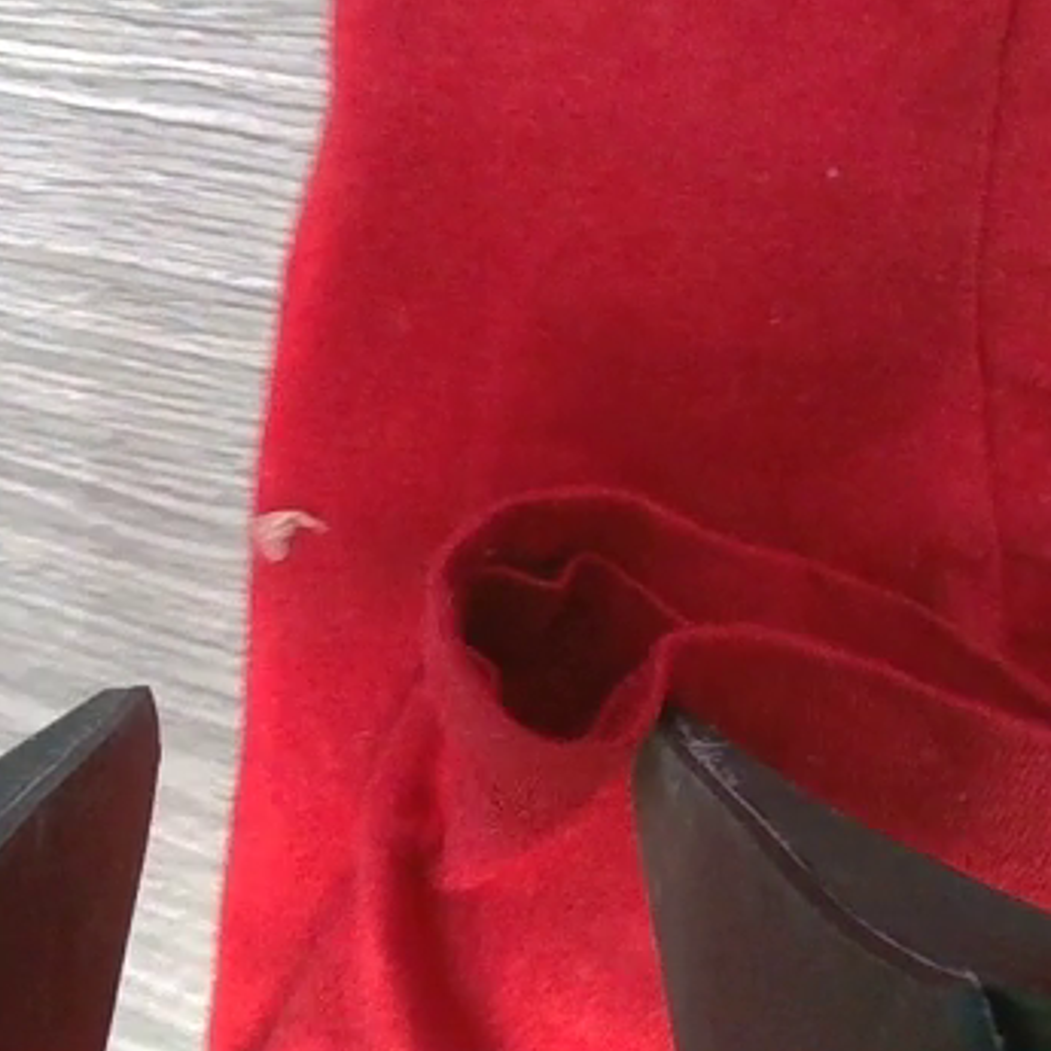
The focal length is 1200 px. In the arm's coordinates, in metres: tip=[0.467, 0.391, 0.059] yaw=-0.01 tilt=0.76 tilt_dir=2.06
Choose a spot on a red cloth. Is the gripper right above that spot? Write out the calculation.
Red cloth: pixel (836, 309)
Spot straight below the gripper: (417, 706)
Offset right in the image ≈ 0.046 m
Offset up in the image ≈ 0.051 m
Image right, in the arm's axes = (cos(yaw), sin(yaw)) = (cos(-0.01), sin(-0.01)) = (1.000, -0.010)
Image up, in the arm's axes = (-sin(yaw), cos(yaw)) = (0.010, 1.000)
Move = offset right × image right + offset up × image up = 0.046 × (1.000, -0.010) + 0.051 × (0.010, 1.000) = (0.047, 0.051) m
Goal = tip + move = (0.467, 0.391) + (0.047, 0.051) = (0.514, 0.442) m
Distance to move = √(0.047² + 0.051²) = 0.069 m
Lined up (within 0.02 m)? 0.069 ≥ 0.02, so no
